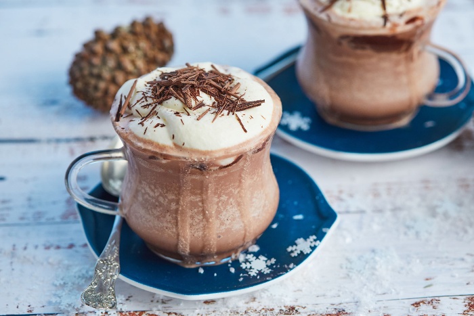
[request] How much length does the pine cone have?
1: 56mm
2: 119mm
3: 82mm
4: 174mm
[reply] 3: 82mm
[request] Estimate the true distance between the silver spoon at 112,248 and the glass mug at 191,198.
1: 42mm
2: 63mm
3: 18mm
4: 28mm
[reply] 2: 63mm
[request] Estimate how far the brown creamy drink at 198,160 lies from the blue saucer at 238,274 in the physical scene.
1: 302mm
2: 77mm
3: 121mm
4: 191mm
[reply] 2: 77mm
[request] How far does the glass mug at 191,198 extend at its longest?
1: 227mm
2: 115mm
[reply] 2: 115mm
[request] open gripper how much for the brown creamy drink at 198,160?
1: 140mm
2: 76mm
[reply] 2: 76mm
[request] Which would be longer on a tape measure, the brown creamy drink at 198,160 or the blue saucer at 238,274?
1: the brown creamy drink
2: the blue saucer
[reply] 2: the blue saucer
